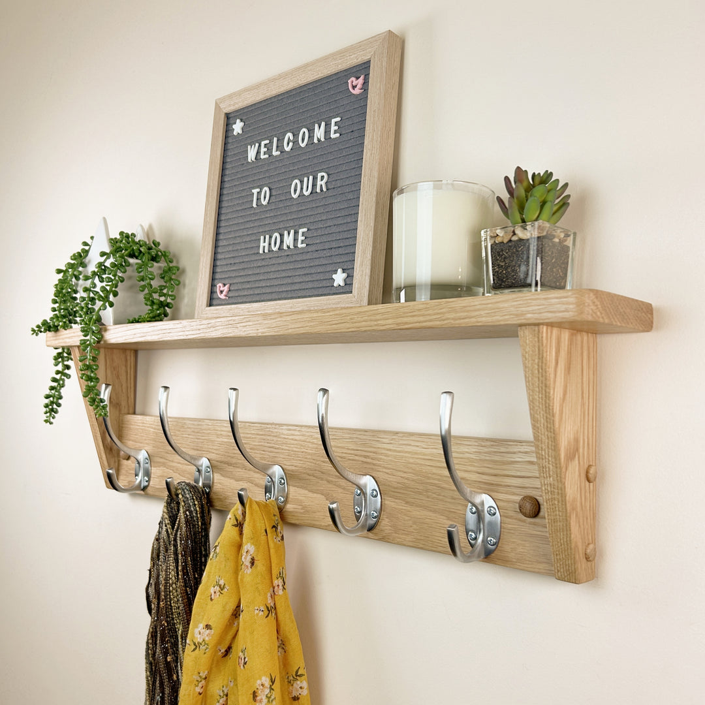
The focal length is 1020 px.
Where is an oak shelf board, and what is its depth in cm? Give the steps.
Position in the image: (388, 323)
Edge pixels: (46, 340), (651, 310)
Size in pixels = √((651 - 46)² + (340 - 310)²) = 606 px
Real size ≈ 52.9 cm
Distance = focal length × real size / size in pixels = 1020 × 52.9 / 606 = 89.0 cm
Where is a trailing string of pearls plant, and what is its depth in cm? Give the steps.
Position in the image: (95, 300)
Edge pixels: (44, 420), (144, 241)
Size in pixels = √((144 - 44)² + (420 - 241)²) = 205 px
Real size ≈ 24.7 cm
Distance = focal length × real size / size in pixels = 1020 × 24.7 / 205 = 122.9 cm
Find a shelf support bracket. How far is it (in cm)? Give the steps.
Position in the image: (565, 439)
Edge pixels: (555, 327), (576, 581)
Size in pixels = √((576 - 555)² + (581 - 327)²) = 255 px
Real size ≈ 21.1 cm
Distance = focal length × real size / size in pixels = 1020 × 21.1 / 255 = 84.4 cm
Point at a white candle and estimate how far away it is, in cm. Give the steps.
Position in the image: (439, 239)
Edge pixels: (425, 299), (453, 181)
Size in pixels = √((453 - 425)² + (299 - 181)²) = 121 px
Real size ≈ 10.9 cm
Distance = focal length × real size / size in pixels = 1020 × 10.9 / 121 = 91.9 cm
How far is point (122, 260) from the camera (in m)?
1.21
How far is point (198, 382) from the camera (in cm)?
125.9
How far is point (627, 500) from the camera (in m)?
0.87
